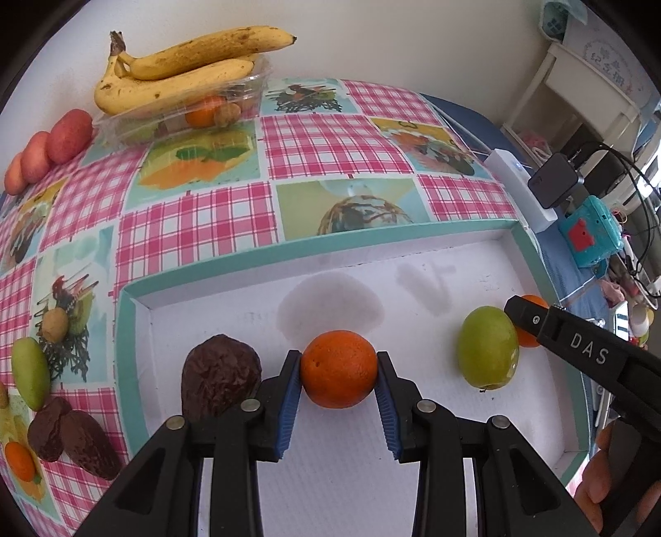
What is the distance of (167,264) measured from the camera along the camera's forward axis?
0.137 m

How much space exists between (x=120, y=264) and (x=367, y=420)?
18.8cm

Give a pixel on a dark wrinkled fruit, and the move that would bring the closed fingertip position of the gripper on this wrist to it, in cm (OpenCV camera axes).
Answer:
[221, 372], offset (-4.6, -0.1, -3.7)

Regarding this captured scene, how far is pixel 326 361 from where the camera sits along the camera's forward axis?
0.100 metres

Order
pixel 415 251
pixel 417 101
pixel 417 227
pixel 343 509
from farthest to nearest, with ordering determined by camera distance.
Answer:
pixel 417 101 → pixel 415 251 → pixel 417 227 → pixel 343 509

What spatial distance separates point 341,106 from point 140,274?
27.9 centimetres

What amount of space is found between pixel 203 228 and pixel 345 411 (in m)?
0.142

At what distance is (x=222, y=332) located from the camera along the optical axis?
0.417 ft

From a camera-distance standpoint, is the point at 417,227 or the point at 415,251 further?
the point at 415,251

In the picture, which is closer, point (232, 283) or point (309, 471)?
point (309, 471)

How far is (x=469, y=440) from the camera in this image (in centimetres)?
6.1

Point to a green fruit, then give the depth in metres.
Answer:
(488, 347), 0.116 metres

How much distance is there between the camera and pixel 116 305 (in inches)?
4.71

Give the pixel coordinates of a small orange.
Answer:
[20,461]

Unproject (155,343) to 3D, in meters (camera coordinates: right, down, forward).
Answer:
(-0.103, 0.030, 0.117)

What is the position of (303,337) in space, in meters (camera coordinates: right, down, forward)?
(-0.017, 0.025, 0.135)

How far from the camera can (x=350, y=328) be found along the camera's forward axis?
142 millimetres

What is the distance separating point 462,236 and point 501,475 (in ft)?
0.541

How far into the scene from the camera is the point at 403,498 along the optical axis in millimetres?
105

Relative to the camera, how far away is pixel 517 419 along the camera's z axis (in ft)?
0.438
